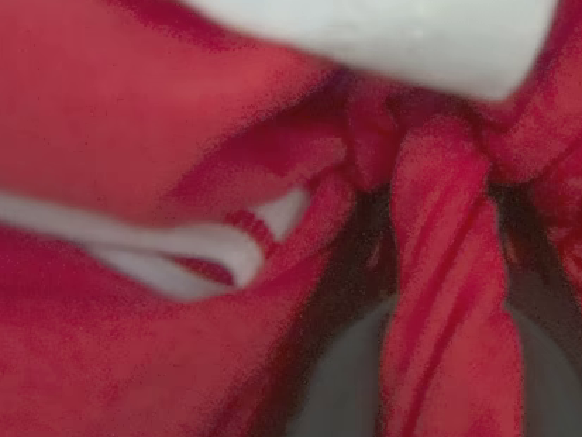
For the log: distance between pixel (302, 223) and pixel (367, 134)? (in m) From pixel (302, 223) to pixel (367, 134) it is 0.015 metres.
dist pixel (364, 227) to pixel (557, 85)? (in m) Measured point to point, pixel (364, 227) and pixel (557, 85) are 0.032 metres apart.
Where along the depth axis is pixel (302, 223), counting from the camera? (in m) From the viewpoint of this photo, pixel (302, 223) is 0.096 metres away.
